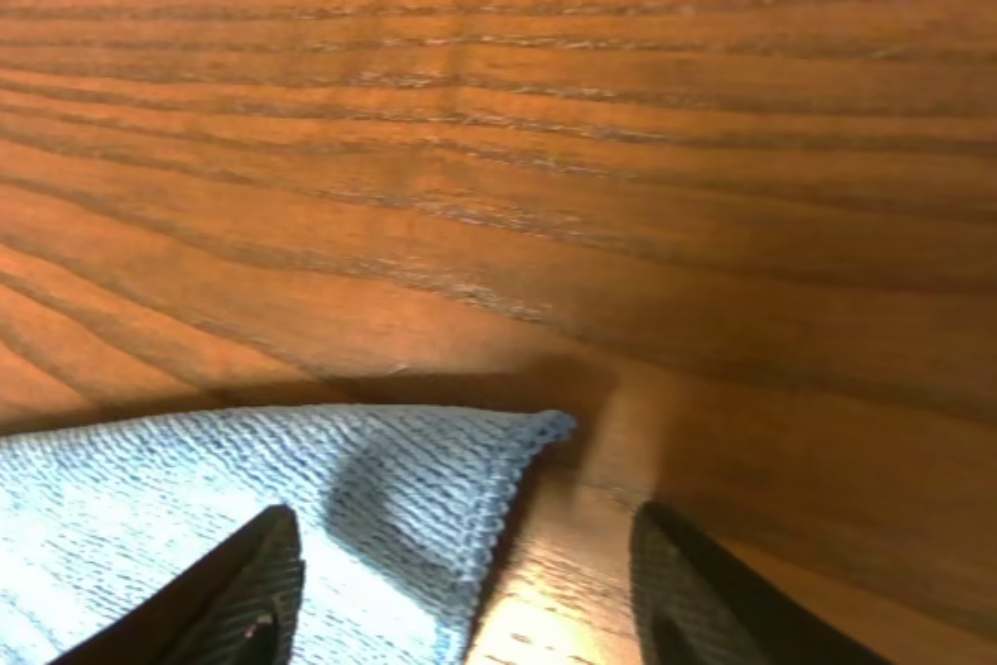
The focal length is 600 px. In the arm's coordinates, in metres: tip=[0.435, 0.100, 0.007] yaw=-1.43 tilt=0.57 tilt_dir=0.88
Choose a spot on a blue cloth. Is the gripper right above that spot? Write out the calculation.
Blue cloth: pixel (39, 527)
Going straight down, the gripper lands at: (471, 536)
Error right in the picture ~ -0.117 m
Error up in the picture ~ -0.016 m
Picture right, in the arm's axes = (cos(yaw), sin(yaw)) = (cos(-1.43), sin(-1.43)) = (0.140, -0.990)
Picture up, in the arm's axes = (-sin(yaw), cos(yaw)) = (0.990, 0.140)
Move = error right * picture right + error up * picture up = -0.117 * (0.140, -0.990) + (-0.016) * (0.990, 0.140) = (-0.032, 0.114) m
Goal = tip + move = (0.435, 0.100) + (-0.032, 0.114) = (0.403, 0.214) m
Length of the move = sqrt((-0.032)**2 + 0.114**2) = 0.118 m
Lined up (within 0.02 m)? 0.118 >= 0.02, so no
